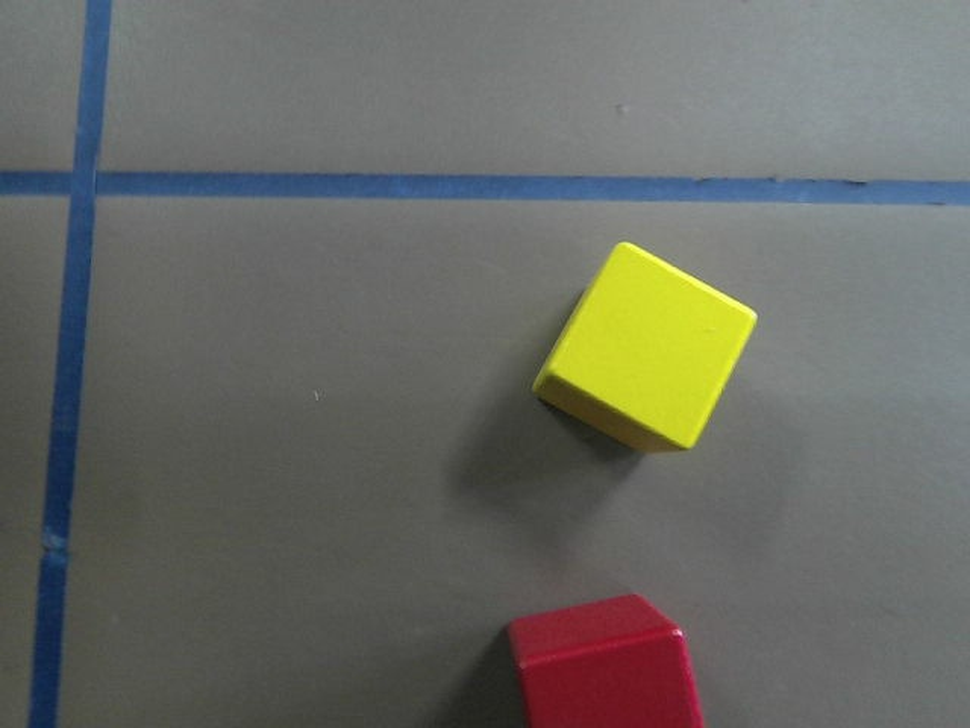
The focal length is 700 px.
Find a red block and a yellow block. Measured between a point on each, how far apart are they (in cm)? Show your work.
Red block: pixel (600, 663), depth: about 20.0 cm
Yellow block: pixel (647, 348), depth: about 21.3 cm
Difference in the image plane: about 9.1 cm
Depth difference = 21.3 - 20.0 = 1.3 cm
Total distance = sqrt(difference in the image plane^2 + depth difference^2) = sqrt(9.1^2 + 1.3^2) = 9.2 cm
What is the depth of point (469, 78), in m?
0.28
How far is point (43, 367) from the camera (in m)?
0.26
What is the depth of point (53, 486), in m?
0.25
